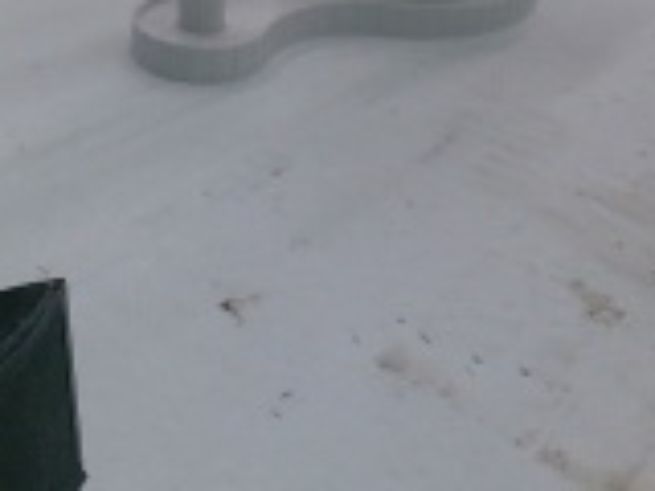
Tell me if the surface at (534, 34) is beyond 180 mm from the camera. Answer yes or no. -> yes
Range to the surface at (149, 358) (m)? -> around 0.245 m
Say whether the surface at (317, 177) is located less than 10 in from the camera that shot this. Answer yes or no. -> no
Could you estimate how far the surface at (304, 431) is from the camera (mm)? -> around 230 mm
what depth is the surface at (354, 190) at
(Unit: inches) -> around 12.7 in
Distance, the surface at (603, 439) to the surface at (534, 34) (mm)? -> around 264 mm
